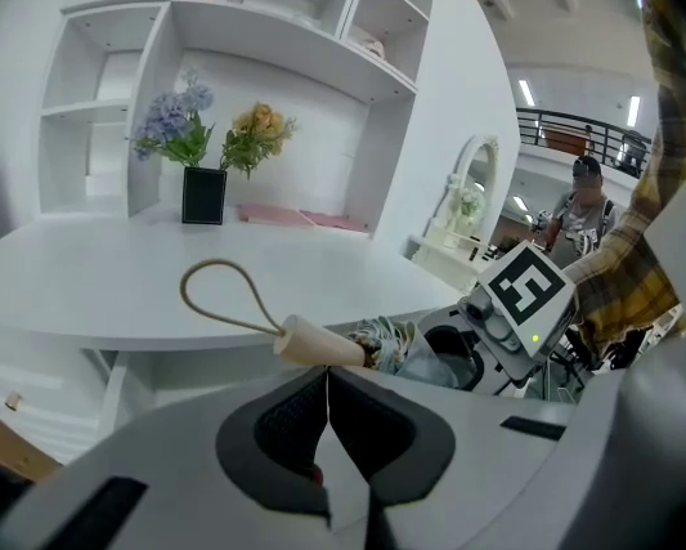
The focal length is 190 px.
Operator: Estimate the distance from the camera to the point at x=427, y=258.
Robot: 106.7 cm
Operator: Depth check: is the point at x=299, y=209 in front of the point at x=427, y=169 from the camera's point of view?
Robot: yes
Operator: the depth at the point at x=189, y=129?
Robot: 20.2 cm
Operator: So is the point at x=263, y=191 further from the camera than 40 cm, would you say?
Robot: yes
